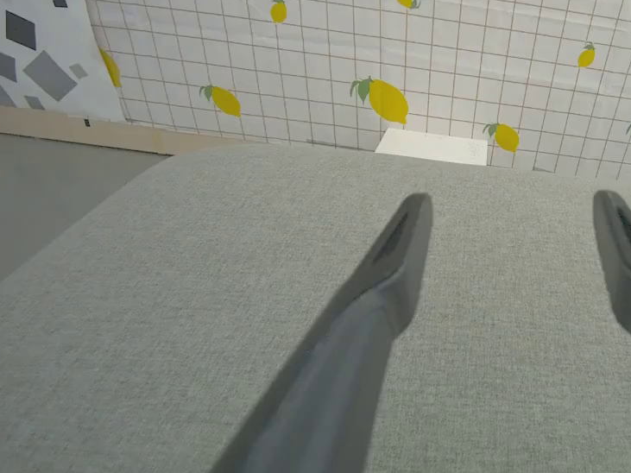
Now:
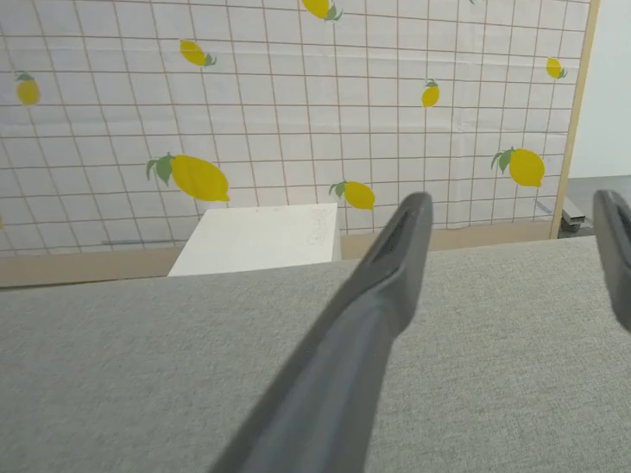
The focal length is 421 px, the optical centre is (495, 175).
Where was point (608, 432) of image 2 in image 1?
out of view
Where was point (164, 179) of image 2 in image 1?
[362, 97]
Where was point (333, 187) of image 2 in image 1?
[487, 127]
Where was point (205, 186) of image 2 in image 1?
[391, 108]
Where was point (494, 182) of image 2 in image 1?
[625, 147]
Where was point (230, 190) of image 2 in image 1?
[408, 115]
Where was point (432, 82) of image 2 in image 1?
[590, 45]
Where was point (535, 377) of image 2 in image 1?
out of view
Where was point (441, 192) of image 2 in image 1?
[575, 147]
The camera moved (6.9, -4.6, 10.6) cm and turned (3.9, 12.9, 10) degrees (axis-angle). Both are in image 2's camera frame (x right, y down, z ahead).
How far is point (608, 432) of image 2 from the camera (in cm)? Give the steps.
In image 1: out of view, so can't triangulate
Depth by eye ≈ 20.3 cm
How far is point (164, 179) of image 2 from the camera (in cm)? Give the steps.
In image 1: (362, 97)
Lens distortion: too large to triangulate
Depth by eye ≈ 70.1 cm
